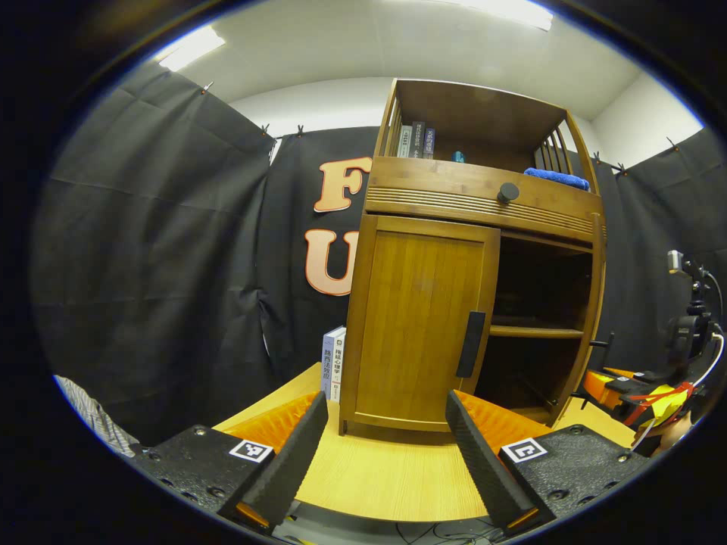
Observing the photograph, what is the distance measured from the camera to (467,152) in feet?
2.599

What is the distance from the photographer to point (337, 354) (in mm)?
702

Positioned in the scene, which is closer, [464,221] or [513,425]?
[513,425]

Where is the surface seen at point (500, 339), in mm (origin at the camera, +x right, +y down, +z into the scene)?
(483, 274, 737)

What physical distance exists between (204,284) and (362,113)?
1.295 meters

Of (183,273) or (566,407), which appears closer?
(566,407)

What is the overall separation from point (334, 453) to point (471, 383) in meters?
0.372

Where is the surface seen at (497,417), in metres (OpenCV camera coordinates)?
(0.067, 0.086, 0.090)

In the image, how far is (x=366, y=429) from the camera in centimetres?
53.6

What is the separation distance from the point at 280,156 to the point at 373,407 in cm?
138.1

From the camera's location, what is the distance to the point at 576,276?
45.6cm

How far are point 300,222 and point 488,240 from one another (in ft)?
3.069

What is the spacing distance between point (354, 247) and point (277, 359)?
0.755m

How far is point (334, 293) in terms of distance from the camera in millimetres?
1101

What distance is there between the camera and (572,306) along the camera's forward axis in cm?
46.2

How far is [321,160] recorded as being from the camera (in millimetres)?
1134

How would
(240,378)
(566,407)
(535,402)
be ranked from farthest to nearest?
(240,378), (535,402), (566,407)

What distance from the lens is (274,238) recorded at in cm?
112.9

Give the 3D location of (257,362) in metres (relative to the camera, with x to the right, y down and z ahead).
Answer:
(-0.526, 0.489, 1.025)

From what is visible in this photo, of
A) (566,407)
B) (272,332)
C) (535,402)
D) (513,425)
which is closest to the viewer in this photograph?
(513,425)

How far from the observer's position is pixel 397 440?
487 millimetres

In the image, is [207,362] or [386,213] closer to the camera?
[386,213]

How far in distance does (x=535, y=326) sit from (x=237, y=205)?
1.245m
